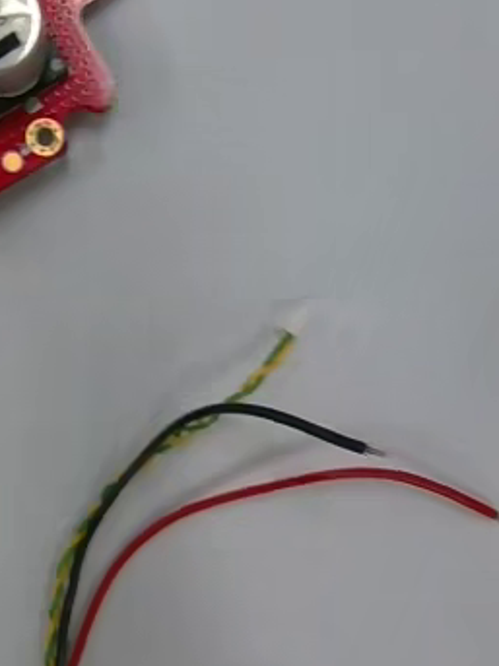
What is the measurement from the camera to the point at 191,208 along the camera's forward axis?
14.0 centimetres

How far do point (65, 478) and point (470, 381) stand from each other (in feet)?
0.259

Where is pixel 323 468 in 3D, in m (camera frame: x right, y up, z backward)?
(0.014, -0.026, -0.148)

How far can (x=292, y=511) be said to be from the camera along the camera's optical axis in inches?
5.85

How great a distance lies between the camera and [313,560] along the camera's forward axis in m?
0.150

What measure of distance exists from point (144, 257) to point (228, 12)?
43 mm

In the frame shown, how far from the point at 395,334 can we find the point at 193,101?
5.5cm

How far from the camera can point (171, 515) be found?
14.7 cm

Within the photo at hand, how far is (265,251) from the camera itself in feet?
0.464

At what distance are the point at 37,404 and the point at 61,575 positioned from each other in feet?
0.117

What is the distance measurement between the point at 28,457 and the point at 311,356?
0.189ft

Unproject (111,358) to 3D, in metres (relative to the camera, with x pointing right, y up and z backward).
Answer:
(-0.026, -0.005, -0.142)

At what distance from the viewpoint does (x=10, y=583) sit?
0.484 ft

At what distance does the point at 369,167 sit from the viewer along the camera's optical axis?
0.141 metres

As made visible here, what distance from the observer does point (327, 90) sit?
0.454ft

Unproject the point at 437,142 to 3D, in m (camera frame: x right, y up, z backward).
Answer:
(0.032, 0.032, -0.141)

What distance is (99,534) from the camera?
147 mm

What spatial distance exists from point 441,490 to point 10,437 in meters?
0.084
